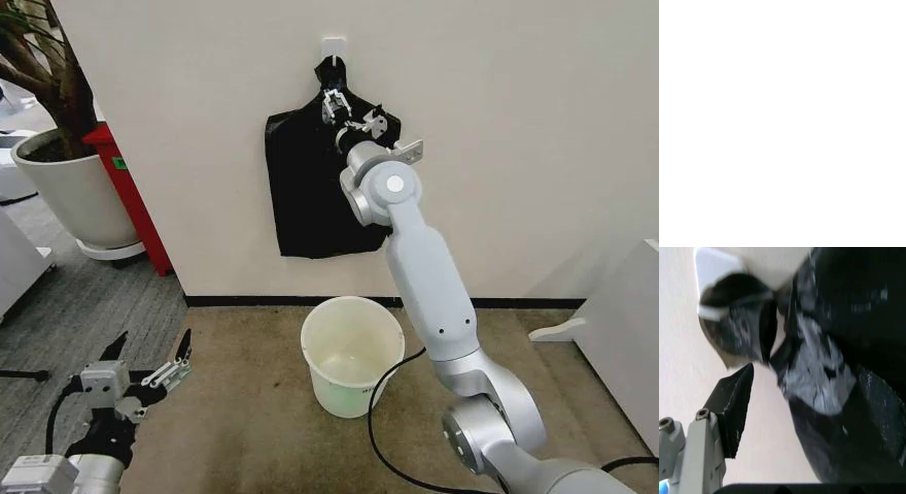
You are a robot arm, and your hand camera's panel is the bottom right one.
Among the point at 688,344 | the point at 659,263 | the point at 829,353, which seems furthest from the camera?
the point at 688,344

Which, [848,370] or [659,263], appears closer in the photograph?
[848,370]

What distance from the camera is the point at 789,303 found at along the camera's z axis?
0.12m

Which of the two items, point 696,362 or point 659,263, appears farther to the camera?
point 696,362

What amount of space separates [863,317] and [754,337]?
3.08 inches

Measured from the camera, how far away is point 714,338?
14.0cm

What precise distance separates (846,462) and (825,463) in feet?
0.07

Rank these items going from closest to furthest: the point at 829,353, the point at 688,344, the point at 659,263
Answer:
the point at 829,353
the point at 659,263
the point at 688,344

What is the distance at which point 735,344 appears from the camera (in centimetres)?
13.6

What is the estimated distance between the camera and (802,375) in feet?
0.43

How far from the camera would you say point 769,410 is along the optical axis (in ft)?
0.77

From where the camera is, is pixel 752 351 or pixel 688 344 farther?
pixel 688 344

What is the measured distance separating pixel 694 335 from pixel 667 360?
64 mm

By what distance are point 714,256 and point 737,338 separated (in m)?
0.06

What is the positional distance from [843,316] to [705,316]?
0.10m

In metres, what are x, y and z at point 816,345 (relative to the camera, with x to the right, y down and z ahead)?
(0.026, -0.014, 0.124)

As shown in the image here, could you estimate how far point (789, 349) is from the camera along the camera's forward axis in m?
0.13

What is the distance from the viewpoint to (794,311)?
0.12m

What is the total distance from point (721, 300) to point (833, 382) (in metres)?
0.10

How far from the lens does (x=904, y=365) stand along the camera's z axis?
0.393ft

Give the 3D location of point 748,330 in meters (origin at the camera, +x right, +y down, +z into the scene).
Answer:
(-0.026, -0.023, 0.127)

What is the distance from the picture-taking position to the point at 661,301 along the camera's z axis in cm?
18.3

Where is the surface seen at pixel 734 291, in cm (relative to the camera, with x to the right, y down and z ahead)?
(-3.6, -4.5, 12.6)
